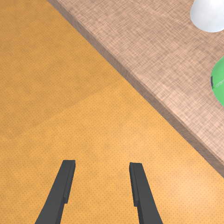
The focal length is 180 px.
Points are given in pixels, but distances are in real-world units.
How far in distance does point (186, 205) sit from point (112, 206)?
0.42 m

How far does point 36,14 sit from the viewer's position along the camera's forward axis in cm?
129.8

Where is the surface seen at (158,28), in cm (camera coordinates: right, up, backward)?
(5.5, 10.0, -21.5)

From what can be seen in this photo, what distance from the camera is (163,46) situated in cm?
20.9

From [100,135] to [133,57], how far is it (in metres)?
0.92

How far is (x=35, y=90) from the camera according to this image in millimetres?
1156

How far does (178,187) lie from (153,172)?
0.16m

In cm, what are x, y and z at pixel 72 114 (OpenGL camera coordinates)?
(-25.3, -2.0, -112.0)

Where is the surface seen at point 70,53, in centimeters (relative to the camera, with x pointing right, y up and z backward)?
(-28.9, 41.2, -122.5)

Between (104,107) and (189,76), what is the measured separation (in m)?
0.94

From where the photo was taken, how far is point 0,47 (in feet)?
4.03

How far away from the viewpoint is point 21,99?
113.9 centimetres

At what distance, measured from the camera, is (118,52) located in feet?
0.68

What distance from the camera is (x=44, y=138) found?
108.1 centimetres

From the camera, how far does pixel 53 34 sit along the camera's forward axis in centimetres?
125.8

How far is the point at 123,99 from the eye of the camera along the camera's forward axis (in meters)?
1.15
